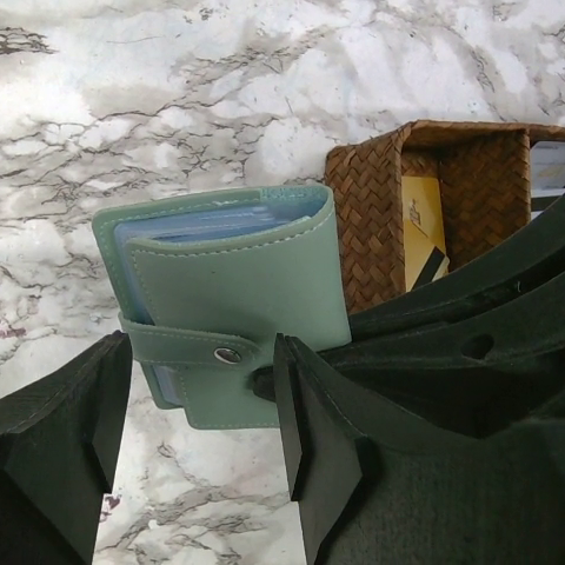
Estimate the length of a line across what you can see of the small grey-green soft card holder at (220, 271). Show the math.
True size ≈ 7.8 cm
Opposite edges: (121, 324), (342, 296)
Size in the image = √((342 − 121)² + (324 − 296)²) = 223 px
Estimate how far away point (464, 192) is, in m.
0.355
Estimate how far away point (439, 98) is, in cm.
37.7
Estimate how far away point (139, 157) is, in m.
0.296
